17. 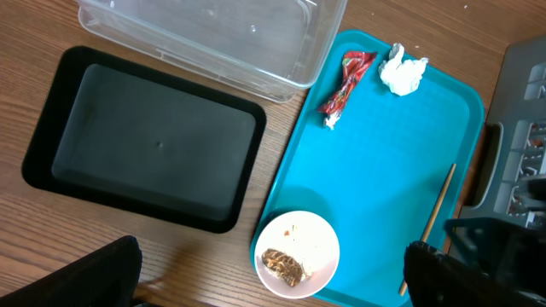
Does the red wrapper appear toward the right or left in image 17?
right
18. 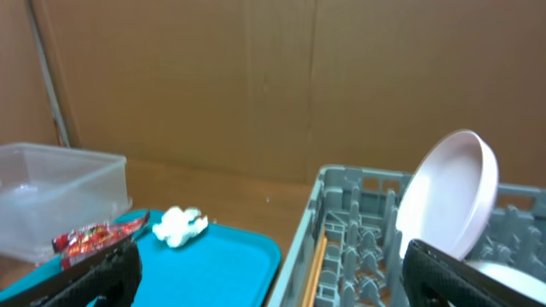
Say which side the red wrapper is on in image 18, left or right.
left
